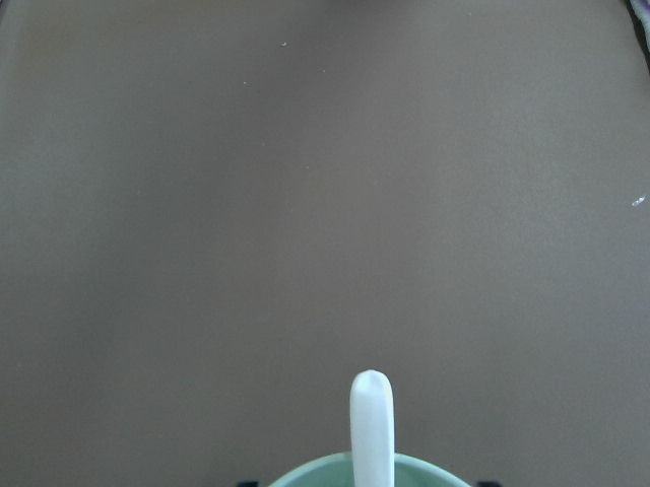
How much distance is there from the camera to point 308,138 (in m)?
0.322

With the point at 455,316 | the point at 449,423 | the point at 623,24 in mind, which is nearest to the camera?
the point at 449,423

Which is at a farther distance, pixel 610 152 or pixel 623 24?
pixel 623 24

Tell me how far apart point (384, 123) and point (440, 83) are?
5.0 centimetres

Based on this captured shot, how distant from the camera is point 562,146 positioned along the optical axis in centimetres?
29.5

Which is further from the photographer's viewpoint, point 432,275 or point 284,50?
point 284,50

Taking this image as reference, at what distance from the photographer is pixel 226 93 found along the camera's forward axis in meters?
0.348

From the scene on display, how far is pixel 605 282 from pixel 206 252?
0.233m

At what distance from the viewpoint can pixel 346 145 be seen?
316 millimetres

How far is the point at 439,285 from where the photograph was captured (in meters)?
0.269

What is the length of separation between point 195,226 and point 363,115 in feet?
0.448

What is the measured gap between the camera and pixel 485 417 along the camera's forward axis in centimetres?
23.9

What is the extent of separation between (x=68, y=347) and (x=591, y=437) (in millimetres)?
292

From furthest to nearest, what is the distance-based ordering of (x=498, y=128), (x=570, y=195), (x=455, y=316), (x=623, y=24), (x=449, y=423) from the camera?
(x=623, y=24), (x=498, y=128), (x=570, y=195), (x=455, y=316), (x=449, y=423)

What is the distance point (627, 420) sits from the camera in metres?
0.230

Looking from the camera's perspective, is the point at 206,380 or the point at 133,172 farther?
the point at 133,172

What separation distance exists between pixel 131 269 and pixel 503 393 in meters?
0.230

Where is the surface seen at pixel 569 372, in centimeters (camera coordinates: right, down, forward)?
(12.5, 6.8, 24.2)

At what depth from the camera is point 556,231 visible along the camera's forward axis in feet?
0.897

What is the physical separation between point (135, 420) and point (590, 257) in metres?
0.270

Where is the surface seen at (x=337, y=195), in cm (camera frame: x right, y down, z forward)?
(0.7, -3.0, 30.2)

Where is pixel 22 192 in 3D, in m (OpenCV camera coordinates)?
(-0.217, -0.036, 0.334)

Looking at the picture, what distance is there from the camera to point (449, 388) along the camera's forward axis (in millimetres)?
247
